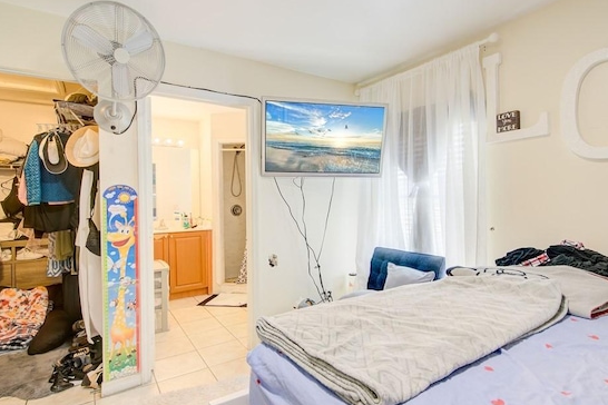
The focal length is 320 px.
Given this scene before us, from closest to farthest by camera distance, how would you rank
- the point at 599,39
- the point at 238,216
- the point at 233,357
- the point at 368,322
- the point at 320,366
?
the point at 320,366
the point at 368,322
the point at 599,39
the point at 233,357
the point at 238,216

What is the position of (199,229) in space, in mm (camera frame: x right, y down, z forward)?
(-1383, 365, 4326)

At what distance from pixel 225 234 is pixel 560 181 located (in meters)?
3.89

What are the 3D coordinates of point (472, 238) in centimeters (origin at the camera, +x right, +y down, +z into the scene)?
(120, 26, 223)

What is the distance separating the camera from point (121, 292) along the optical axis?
224 cm

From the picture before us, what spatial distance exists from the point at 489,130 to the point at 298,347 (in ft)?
6.64

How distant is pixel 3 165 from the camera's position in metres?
3.13

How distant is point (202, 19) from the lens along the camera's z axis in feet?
6.95

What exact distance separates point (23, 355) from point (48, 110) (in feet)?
7.87

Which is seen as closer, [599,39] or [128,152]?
[599,39]

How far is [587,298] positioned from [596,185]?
2.74 ft

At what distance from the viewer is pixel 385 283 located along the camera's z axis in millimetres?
2613

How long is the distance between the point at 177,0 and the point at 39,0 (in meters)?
0.80

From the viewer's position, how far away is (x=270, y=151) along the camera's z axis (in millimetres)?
2587

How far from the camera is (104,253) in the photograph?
2.17 metres

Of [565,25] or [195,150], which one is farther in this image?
[195,150]

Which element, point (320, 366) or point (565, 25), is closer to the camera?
point (320, 366)

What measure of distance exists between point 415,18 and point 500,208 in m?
1.40

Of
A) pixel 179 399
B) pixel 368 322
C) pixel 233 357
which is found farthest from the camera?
pixel 233 357

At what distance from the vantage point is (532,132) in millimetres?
1960

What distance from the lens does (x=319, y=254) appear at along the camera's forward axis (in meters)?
3.20

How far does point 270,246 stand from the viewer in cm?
290

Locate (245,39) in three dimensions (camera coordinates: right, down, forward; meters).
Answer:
(-0.43, -1.22, 2.40)
